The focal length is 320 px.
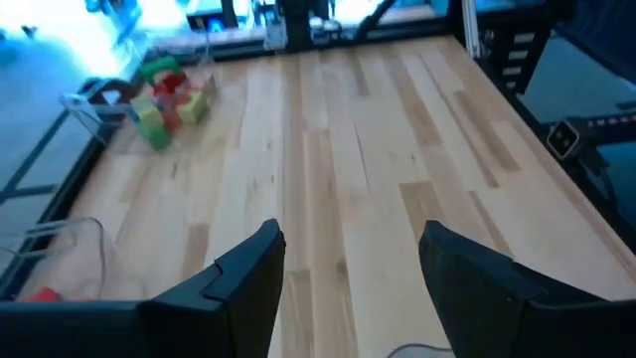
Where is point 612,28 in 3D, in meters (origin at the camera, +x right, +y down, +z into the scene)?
(1.921, -1.015, 2.103)

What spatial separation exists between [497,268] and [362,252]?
1.065 feet

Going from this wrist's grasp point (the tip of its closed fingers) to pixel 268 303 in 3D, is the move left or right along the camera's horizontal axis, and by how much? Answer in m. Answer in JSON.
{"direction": "left", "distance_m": 0.024}

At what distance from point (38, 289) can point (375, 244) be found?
0.419 meters

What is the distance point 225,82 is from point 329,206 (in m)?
0.420

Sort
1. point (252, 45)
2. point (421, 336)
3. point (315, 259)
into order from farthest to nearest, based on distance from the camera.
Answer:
1. point (252, 45)
2. point (315, 259)
3. point (421, 336)

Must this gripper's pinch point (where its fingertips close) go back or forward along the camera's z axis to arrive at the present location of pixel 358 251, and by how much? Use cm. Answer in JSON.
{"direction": "forward", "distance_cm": 28.1}

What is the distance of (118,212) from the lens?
46.8 centimetres

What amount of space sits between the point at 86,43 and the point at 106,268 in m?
3.561

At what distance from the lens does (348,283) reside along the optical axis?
364mm

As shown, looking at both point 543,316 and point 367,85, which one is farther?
point 367,85

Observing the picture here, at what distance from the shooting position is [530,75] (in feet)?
2.687

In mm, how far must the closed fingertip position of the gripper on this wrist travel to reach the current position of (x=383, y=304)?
266

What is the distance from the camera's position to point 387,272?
0.368m

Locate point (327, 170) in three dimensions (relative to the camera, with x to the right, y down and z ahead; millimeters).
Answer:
(10, -18, 489)

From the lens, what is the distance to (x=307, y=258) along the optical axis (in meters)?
0.391

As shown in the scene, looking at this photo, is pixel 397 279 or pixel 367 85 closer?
pixel 397 279

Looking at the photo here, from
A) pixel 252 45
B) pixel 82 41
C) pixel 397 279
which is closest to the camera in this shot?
pixel 397 279

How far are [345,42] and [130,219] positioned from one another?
578 mm

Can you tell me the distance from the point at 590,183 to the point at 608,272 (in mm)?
134

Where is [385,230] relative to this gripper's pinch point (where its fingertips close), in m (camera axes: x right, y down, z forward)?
(0.071, 0.041, 0.298)

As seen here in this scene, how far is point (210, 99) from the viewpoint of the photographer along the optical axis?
65.2 centimetres

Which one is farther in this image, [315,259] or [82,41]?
[82,41]

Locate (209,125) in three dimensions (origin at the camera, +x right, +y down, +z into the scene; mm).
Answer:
(-207, -105, 594)

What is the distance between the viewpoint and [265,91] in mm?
654

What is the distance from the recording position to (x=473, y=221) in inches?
15.92

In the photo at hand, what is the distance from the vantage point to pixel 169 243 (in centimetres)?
42.4
